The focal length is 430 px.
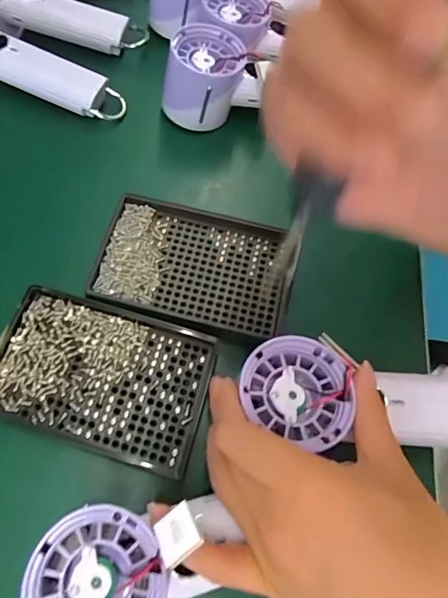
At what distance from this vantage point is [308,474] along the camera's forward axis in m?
0.203

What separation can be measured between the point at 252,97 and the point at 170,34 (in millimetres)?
132

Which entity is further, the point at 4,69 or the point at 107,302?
the point at 4,69

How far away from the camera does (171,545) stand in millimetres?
201

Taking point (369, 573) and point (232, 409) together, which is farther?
point (232, 409)

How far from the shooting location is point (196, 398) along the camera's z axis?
11.02 inches

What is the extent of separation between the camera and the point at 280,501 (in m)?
0.198

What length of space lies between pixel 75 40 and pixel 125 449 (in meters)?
0.381

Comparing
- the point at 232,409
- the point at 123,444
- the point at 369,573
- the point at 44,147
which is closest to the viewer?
the point at 369,573

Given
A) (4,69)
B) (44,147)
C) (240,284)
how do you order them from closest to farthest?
(240,284) < (4,69) < (44,147)

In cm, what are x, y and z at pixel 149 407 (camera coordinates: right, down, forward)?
(-4.8, 6.9, 27.4)

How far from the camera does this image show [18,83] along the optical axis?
36.1cm

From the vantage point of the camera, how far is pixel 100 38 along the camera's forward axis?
40.1 centimetres

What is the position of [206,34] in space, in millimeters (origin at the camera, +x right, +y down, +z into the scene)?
(-16, -224, 357)

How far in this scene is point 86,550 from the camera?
0.681ft

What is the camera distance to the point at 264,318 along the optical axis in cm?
30.8

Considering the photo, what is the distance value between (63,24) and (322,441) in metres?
0.429

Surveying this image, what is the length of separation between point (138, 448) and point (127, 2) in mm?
474

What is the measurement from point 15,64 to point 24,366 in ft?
0.874

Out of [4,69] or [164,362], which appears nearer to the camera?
[164,362]

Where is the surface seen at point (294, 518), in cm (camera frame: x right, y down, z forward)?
(3.0, 9.5, 19.5)

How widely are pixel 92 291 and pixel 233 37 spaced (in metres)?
0.249

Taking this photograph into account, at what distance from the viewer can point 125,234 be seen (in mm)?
316
